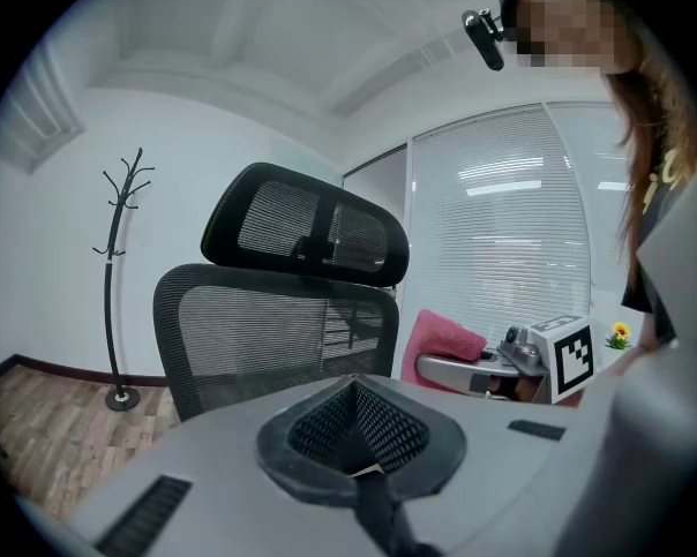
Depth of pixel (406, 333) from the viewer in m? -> ~1.124 meters
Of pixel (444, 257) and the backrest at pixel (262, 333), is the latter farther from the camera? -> No
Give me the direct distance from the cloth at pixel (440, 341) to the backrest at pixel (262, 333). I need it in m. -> ~0.293 meters
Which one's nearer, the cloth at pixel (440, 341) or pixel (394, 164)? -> The cloth at pixel (440, 341)
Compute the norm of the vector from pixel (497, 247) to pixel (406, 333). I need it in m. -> ~0.779 meters
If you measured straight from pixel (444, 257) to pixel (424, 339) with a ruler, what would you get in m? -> ~1.009 meters
